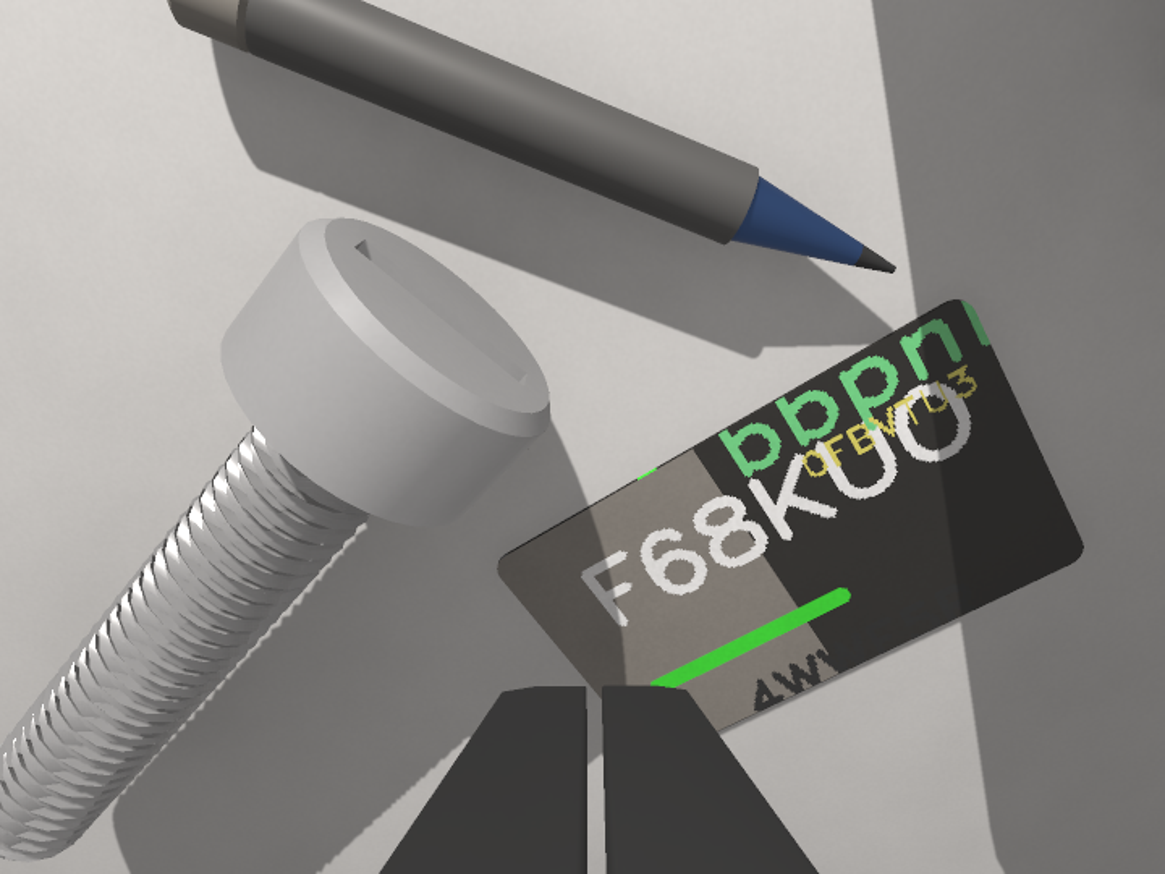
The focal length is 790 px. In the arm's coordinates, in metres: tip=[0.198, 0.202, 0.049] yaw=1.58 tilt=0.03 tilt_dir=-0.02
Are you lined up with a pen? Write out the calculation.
Pen: pixel (525, 120)
Spot straight below the gripper: (591, 459)
Error right in the picture ≈ -0.008 m
Error up in the picture ≈ 0.051 m
Picture right, in the arm's axes = (cos(yaw), sin(yaw)) = (cos(1.58), sin(1.58)) = (-0.009, 1.000)
Picture up, in the arm's axes = (-sin(yaw), cos(yaw)) = (-1.000, -0.009)
Move = error right · picture right + error up · picture up = -0.008 · (-0.009, 1.000) + 0.051 · (-1.000, -0.009) = (-0.051, -0.008) m
Goal = tip + move = (0.198, 0.202) + (-0.051, -0.008) = (0.147, 0.194) m
Distance to move = √((-0.051)² + (-0.008)²) = 0.052 m
Lined up (within 0.02 m)? 0.052 ≥ 0.02, so no
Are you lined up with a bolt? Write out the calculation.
Bolt: pixel (261, 521)
Spot straight below the gripper: (591, 459)
Error right in the picture ≈ -0.042 m
Error up in the picture ≈ 0.005 m, after correcting for the viewing angle (in raw pixels, the point is below the landing spot)
Picture right, in the arm's axes = (cos(yaw), sin(yaw)) = (cos(1.58), sin(1.58)) = (-0.009, 1.000)
Picture up, in the arm's axes = (-sin(yaw), cos(yaw)) = (-1.000, -0.009)
Move = error right · picture right + error up · picture up = -0.042 · (-0.009, 1.000) + 0.005 · (-1.000, -0.009) = (-0.005, -0.042) m
Goal = tip + move = (0.198, 0.202) + (-0.005, -0.042) = (0.193, 0.160) m
Distance to move = √((-0.005)² + (-0.042)²) = 0.042 m
Lined up (within 0.02 m)? 0.042 ≥ 0.02, so no
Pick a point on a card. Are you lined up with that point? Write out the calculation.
Card: pixel (808, 530)
Spot straight below the gripper: (591, 459)
Error right in the picture ≈ 0.036 m
Error up in the picture ≈ -0.013 m
Picture right, in the arm's axes = (cos(yaw), sin(yaw)) = (cos(1.58), sin(1.58)) = (-0.009, 1.000)
Picture up, in the arm's axes = (-sin(yaw), cos(yaw)) = (-1.000, -0.009)
Move = error right · picture right + error up · picture up = 0.036 · (-0.009, 1.000) + (-0.013) · (-1.000, -0.009) = (0.013, 0.036) m
Goal = tip + move = (0.198, 0.202) + (0.013, 0.036) = (0.211, 0.238) m
Distance to move = √(0.013² + 0.036²) = 0.038 m
Lined up (within 0.02 m)? 0.038 ≥ 0.02, so no
